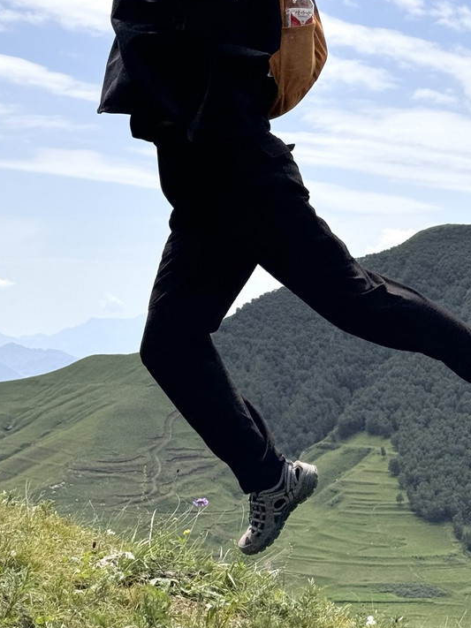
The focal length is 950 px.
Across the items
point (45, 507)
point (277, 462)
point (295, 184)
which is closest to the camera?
point (295, 184)

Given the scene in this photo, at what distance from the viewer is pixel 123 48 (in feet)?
13.0

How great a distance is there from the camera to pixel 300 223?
417 centimetres

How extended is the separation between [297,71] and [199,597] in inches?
113

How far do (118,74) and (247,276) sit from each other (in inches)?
46.5

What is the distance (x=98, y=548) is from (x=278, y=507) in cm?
129

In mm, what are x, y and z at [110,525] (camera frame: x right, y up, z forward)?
(-866, -1477, 6834)

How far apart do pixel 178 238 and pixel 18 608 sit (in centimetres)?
180

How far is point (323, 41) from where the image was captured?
4314 mm

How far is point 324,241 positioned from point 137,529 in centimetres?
292

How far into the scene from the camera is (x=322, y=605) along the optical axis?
17.9 feet

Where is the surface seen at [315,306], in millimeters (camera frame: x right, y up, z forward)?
(360, 34, 4278)

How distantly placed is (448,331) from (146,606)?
6.32ft

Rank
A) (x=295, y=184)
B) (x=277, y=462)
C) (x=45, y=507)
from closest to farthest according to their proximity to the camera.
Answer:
(x=295, y=184)
(x=277, y=462)
(x=45, y=507)

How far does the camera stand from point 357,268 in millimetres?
4327

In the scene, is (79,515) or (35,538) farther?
(79,515)

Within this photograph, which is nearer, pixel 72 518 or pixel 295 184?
pixel 295 184

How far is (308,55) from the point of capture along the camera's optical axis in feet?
13.5

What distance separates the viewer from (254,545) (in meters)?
5.07

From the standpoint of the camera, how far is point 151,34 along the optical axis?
12.9 ft

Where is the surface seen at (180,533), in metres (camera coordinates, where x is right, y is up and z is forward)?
(-0.33, -1.35, 6.00)

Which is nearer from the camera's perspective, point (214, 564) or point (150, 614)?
point (150, 614)

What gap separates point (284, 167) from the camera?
4.15 m
